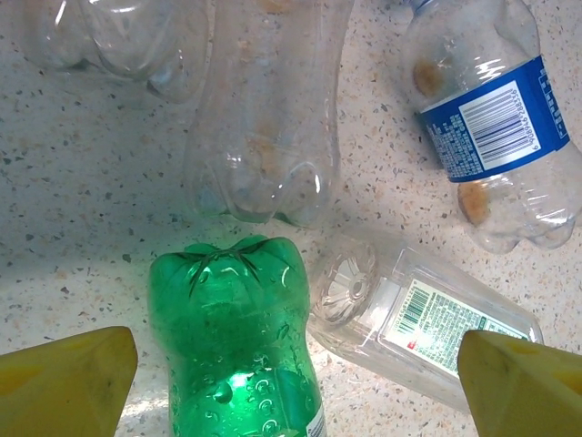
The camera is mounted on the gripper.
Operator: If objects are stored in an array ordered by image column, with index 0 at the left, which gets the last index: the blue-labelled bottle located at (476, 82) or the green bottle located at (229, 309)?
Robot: The blue-labelled bottle.
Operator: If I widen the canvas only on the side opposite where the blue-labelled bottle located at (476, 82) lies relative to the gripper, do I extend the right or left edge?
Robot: Left.
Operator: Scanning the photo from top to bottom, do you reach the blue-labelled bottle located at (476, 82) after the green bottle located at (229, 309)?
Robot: No.
